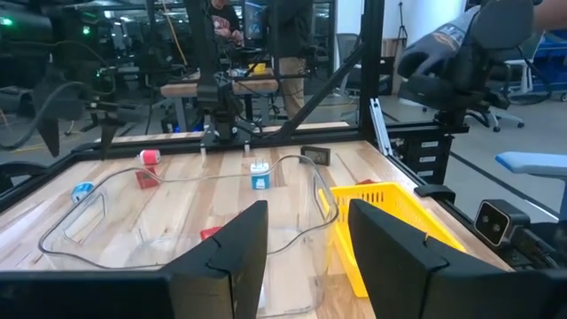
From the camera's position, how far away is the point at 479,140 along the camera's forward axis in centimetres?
334.0

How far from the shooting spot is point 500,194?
2312mm

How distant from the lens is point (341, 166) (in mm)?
624

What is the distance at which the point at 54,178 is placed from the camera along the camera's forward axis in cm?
62.6

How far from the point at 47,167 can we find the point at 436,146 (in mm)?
964

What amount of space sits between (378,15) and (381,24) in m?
0.020

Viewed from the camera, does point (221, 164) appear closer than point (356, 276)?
No

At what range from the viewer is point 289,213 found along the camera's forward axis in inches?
18.23

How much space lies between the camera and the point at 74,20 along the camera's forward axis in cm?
37.3

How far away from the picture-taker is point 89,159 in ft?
2.362

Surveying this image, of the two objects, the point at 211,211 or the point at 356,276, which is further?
the point at 211,211

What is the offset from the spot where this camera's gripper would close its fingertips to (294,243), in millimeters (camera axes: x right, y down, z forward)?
(2, 91, 282)

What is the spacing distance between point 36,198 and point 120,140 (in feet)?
1.042

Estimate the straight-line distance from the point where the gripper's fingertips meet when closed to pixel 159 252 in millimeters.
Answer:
343

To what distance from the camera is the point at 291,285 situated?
32.4 cm

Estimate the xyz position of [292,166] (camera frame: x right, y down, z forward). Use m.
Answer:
(0.016, 0.008, 0.634)

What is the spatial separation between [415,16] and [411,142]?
3686mm

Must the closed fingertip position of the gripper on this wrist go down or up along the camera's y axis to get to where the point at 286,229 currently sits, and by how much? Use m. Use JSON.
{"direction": "down", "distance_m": 0.078}

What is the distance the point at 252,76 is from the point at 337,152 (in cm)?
167.6

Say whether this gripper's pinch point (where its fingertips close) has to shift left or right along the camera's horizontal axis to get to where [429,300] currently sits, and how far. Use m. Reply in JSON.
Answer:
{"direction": "right", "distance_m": 0.019}

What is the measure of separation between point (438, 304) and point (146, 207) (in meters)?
0.520

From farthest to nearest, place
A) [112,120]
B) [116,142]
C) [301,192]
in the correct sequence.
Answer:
[116,142] → [301,192] → [112,120]

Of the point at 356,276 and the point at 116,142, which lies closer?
the point at 356,276

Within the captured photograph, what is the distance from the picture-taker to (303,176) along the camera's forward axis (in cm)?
58.5

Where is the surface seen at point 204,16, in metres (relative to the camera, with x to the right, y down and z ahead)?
(-0.169, -0.304, 0.593)

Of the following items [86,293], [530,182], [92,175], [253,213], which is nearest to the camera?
[86,293]

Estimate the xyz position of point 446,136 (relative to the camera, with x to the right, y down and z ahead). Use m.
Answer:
(0.448, -0.072, 0.794)
